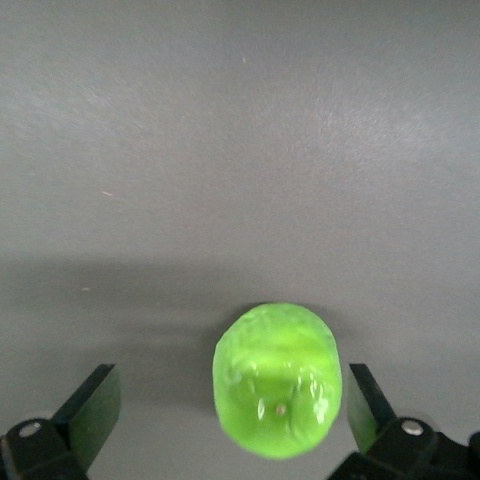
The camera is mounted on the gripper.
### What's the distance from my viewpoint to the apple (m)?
Measured from the camera, the apple is 0.179 m away.

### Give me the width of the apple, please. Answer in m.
The real width of the apple is roughly 0.065 m.

